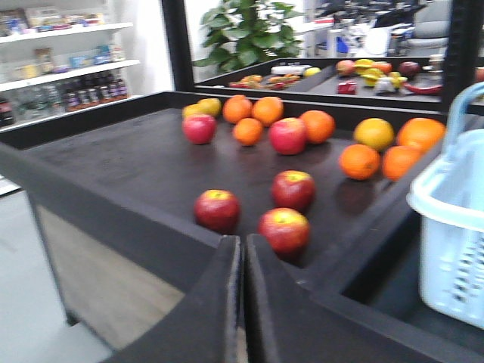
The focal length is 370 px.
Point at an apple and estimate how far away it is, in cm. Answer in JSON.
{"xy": [217, 207], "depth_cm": 57.8}
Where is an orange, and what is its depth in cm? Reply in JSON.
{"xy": [358, 160], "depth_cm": 73.3}
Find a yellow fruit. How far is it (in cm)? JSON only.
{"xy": [373, 132], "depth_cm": 85.4}
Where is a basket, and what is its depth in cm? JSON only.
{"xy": [446, 193], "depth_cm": 44.0}
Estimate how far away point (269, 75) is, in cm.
204.2
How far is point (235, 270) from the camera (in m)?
0.093
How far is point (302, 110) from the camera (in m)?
1.155
